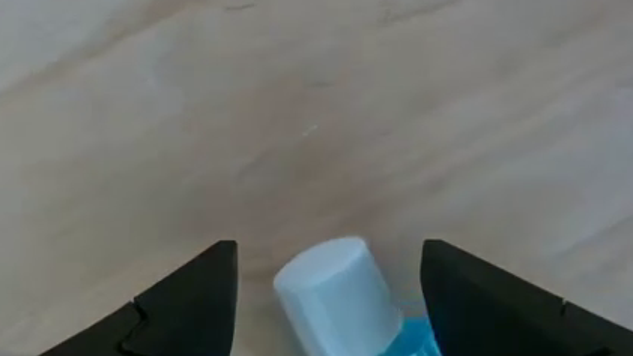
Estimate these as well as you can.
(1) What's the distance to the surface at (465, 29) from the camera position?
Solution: 11.0 centimeters
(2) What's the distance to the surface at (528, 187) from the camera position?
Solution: 11.7 centimeters
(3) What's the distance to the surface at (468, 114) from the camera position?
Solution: 11.3 centimeters
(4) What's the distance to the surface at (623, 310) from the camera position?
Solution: 12.4 centimeters
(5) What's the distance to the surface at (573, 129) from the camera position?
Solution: 11.6 centimeters
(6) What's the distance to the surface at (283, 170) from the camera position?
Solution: 11.1 centimeters
